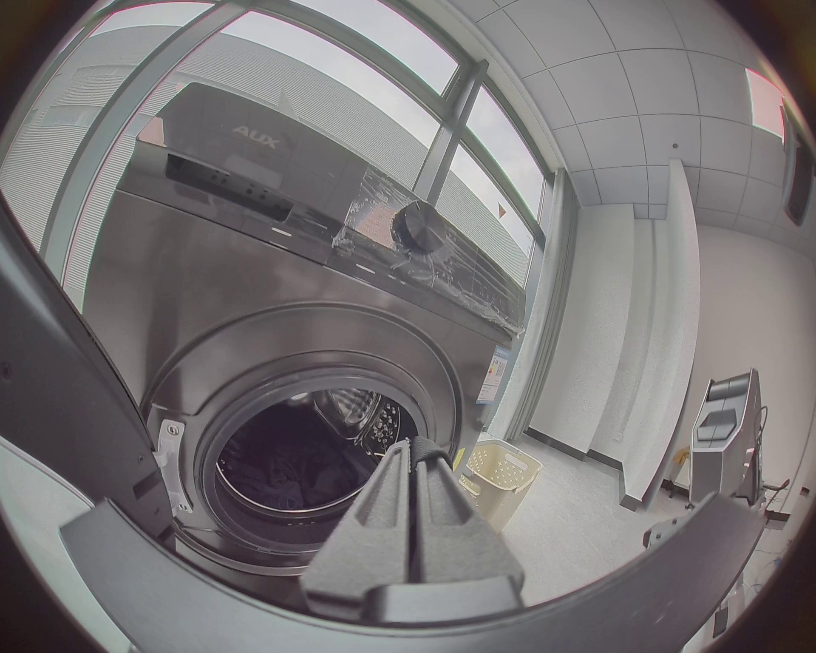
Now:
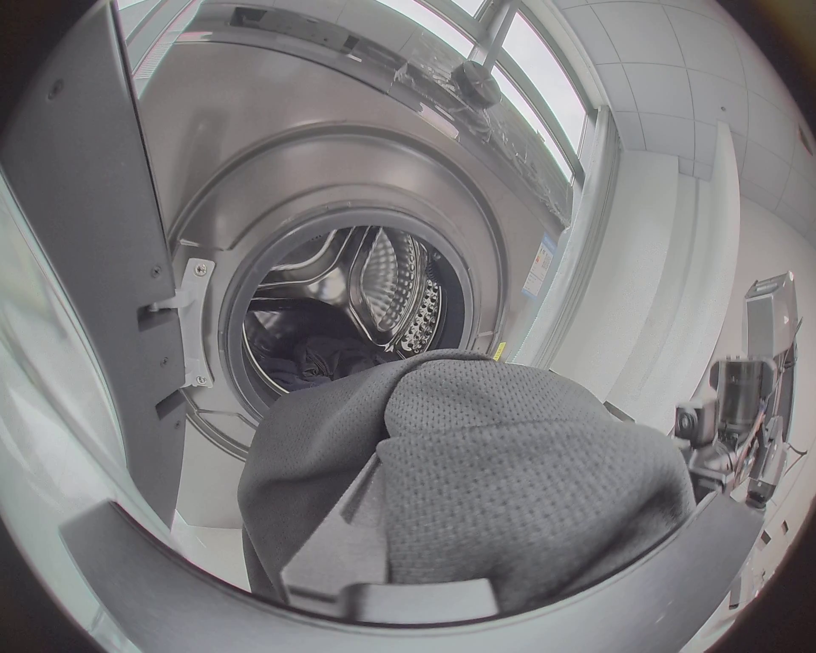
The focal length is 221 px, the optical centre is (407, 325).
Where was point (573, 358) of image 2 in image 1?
[551, 413]
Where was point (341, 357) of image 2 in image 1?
[307, 463]
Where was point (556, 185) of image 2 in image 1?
[506, 298]
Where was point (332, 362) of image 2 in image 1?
[299, 468]
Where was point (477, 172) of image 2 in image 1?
[421, 318]
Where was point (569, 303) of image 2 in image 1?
[540, 362]
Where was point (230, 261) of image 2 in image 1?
[197, 424]
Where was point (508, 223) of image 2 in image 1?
[456, 352]
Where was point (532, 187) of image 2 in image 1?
[479, 312]
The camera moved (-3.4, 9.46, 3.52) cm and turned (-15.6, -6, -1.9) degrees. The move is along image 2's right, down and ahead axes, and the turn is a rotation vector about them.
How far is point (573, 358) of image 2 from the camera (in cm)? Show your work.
In image 1: (551, 413)
Lens distortion: too large to triangulate
Estimated depth: about 195.7 cm
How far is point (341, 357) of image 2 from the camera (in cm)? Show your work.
In image 1: (307, 463)
Lens distortion: too large to triangulate
Estimated depth: about 41.9 cm
